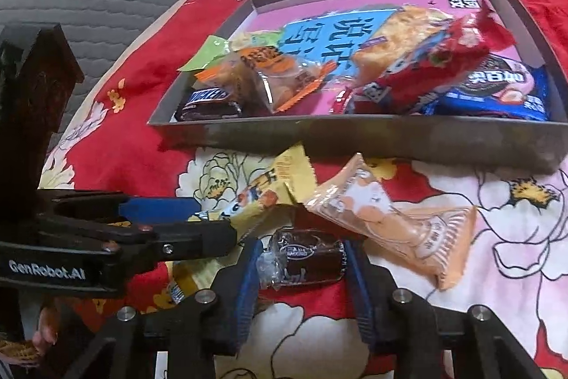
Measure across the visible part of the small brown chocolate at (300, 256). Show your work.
Actual span ≈ 2.6 cm
Edges: (298, 228), (304, 286)
Span in the image = √((304 − 298)² + (286 − 228)²) = 58 px
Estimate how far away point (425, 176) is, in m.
0.132
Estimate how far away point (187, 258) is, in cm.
11.2
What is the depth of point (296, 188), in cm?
13.2
